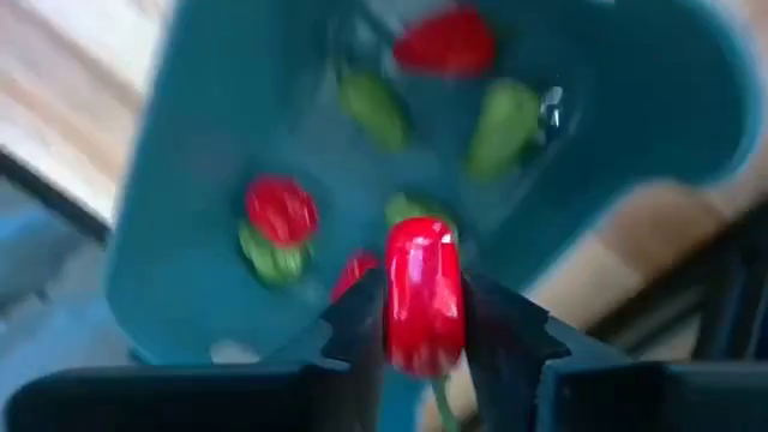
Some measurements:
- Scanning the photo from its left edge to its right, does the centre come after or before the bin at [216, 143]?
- after
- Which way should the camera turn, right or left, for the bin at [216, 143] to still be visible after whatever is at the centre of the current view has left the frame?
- left
